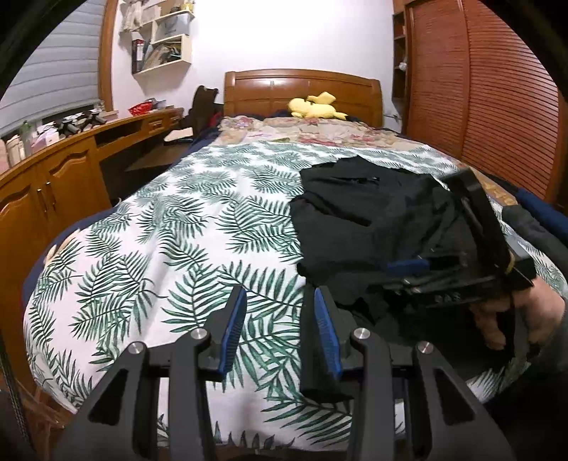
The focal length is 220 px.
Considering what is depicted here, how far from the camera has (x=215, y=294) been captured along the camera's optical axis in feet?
0.765

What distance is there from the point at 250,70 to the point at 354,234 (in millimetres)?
1977

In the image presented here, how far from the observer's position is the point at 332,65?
1557 millimetres

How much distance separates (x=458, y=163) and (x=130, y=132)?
1868 millimetres

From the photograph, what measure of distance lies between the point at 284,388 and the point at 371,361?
11.2cm

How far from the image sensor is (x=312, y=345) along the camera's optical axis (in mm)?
145

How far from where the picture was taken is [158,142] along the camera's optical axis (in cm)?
141.3

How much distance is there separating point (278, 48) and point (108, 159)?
5.564 ft

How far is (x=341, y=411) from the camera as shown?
0.125 metres

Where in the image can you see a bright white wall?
[291, 35]

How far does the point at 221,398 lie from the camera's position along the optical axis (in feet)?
0.424

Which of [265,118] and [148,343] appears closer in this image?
[148,343]

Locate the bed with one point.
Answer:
(149, 248)

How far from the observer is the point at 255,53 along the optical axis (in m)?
1.474

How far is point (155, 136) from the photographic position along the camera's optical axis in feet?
4.443

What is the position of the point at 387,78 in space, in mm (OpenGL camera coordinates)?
(1059, 1599, -1594)

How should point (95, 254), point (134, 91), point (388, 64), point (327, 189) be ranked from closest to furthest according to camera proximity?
1. point (95, 254)
2. point (327, 189)
3. point (134, 91)
4. point (388, 64)

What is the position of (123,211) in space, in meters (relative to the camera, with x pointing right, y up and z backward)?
(-0.376, 0.059, -0.415)

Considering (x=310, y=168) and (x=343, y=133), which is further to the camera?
(x=343, y=133)
